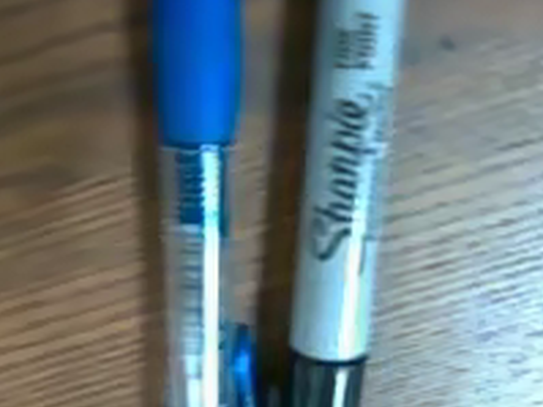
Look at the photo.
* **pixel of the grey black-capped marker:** (342, 127)
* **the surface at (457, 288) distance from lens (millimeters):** 158
